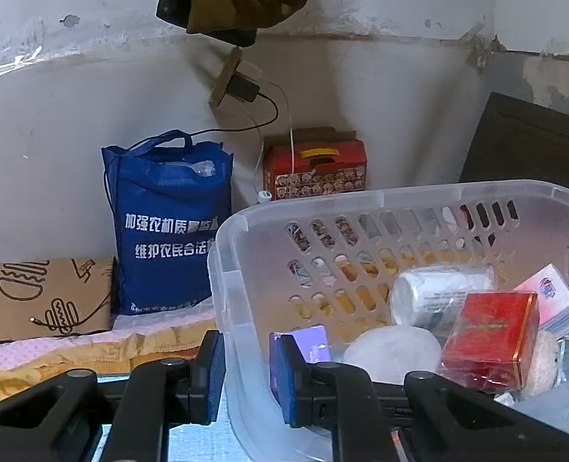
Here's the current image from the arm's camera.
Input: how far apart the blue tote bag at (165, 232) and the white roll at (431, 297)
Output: 629 millimetres
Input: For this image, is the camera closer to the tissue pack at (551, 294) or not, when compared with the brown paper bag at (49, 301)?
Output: yes
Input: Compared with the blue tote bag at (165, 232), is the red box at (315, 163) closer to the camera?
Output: no
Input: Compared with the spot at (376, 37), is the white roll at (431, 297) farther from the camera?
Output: no
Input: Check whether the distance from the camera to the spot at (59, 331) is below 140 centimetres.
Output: yes
